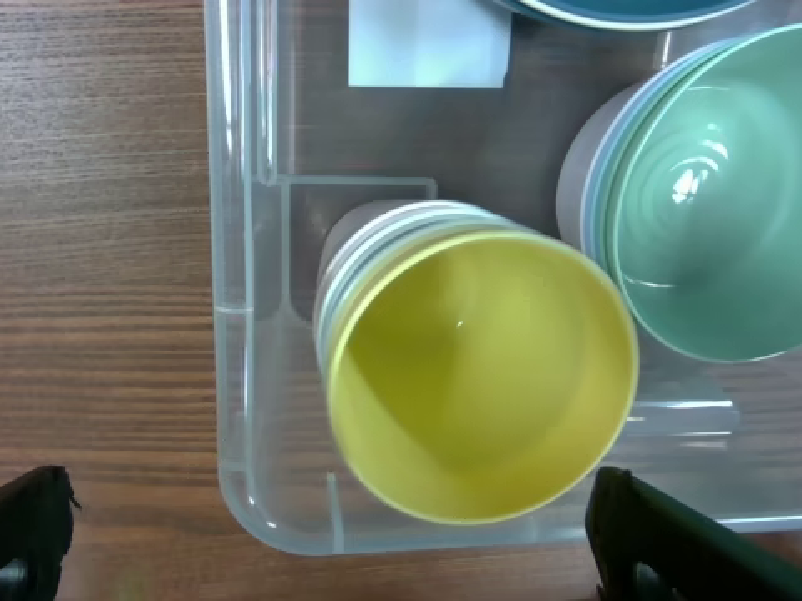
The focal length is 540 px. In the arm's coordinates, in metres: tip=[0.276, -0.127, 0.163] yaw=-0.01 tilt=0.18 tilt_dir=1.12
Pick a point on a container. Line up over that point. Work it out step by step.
Container: at (742, 434)
Spot straight below the gripper: (304, 267)
Error right in the picture ~ 0.256 m
Error up in the picture ~ -0.101 m
Picture right, in the arm's axes = (cos(yaw), sin(yaw)) = (cos(-0.01), sin(-0.01)) = (1.000, -0.010)
Picture up, in the arm's axes = (-sin(yaw), cos(yaw)) = (0.010, 1.000)
Move = error right * picture right + error up * picture up = 0.256 * (1.000, -0.010) + (-0.101) * (0.010, 1.000) = (0.255, -0.104) m
Target = tip + move = (0.276, -0.127) + (0.255, -0.104) = (0.531, -0.231) m
Length of the move = sqrt(0.255**2 + (-0.104)**2) = 0.275 m
Lined up to begin with (within 0.02 m)? 0.275 >= 0.02, so no
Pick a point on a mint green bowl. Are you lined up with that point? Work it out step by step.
Mint green bowl: at (739, 207)
Spot straight below the gripper: (304, 267)
Error right in the picture ~ 0.195 m
Error up in the picture ~ 0.034 m
Picture right, in the arm's axes = (cos(yaw), sin(yaw)) = (cos(-0.01), sin(-0.01)) = (1.000, -0.010)
Picture up, in the arm's axes = (-sin(yaw), cos(yaw)) = (0.010, 1.000)
Move = error right * picture right + error up * picture up = 0.195 * (1.000, -0.010) + 0.034 * (0.010, 1.000) = (0.195, 0.032) m
Target = tip + move = (0.276, -0.127) + (0.195, 0.032) = (0.471, -0.095) m
Length of the move = sqrt(0.195**2 + 0.032**2) = 0.198 m
Lined up (within 0.02 m)? 0.198 >= 0.02, so no
